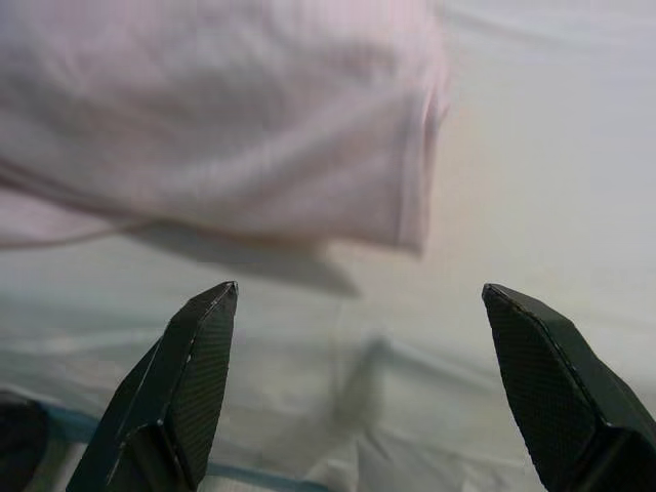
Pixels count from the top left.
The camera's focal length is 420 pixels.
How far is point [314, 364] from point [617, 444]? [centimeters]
about 12.9 cm
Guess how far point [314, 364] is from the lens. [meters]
about 0.177 m
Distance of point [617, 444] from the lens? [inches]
about 2.5 in
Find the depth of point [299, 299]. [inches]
about 7.1 in
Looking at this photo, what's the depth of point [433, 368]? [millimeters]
about 175 mm
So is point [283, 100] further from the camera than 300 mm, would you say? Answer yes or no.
no
